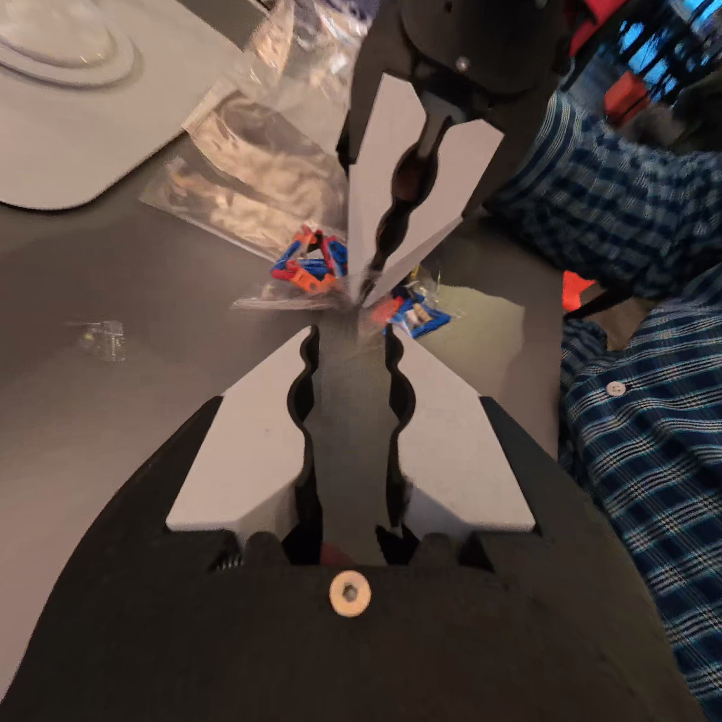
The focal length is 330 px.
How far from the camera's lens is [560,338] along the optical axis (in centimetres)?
32.5

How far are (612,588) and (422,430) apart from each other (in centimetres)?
4.3

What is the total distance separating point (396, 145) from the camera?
155 millimetres

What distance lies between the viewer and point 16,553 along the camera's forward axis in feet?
0.38

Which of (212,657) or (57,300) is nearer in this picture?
(212,657)

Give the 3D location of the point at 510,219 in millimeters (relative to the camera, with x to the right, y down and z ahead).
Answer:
(151, -144, 341)

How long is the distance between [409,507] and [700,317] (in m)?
0.29

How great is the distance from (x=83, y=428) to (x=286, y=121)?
237 millimetres

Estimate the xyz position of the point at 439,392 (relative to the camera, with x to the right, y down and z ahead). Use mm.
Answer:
(22, 9, 95)

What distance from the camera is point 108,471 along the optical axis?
137 mm

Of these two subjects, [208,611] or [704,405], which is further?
[704,405]

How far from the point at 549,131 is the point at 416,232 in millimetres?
187

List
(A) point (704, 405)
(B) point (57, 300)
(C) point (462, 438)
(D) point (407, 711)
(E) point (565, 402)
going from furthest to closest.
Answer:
(E) point (565, 402) → (A) point (704, 405) → (B) point (57, 300) → (C) point (462, 438) → (D) point (407, 711)

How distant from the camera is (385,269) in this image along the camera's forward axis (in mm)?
162

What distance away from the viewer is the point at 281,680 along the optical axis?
0.04 m

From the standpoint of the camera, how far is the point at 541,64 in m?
0.15

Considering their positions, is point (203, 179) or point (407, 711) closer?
point (407, 711)

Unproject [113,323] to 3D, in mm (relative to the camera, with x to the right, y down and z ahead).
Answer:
(-120, -18, 158)

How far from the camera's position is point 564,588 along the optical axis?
5.4cm

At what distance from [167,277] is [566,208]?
33.4cm

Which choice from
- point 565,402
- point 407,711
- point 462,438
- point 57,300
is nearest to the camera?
point 407,711

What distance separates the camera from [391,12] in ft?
0.48
